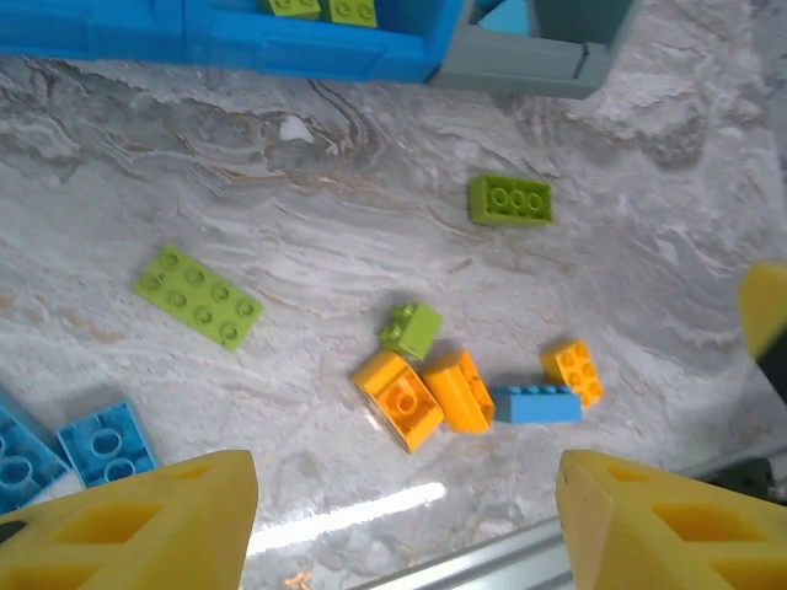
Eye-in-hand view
**How far are the gripper fingertips from the lime green lego at x=176, y=283 (millimeters)? Digits only.**
215

**The blue brick at x=107, y=449, relative to the gripper: left side or right side?**
left

**Say how far the tool tip is from the lime green brick at x=411, y=331. Use millimeters. Digits only.**
205

**What's the remaining forward stroke to the blue brick at x=107, y=449 (millimeters)? Digits only.**
107

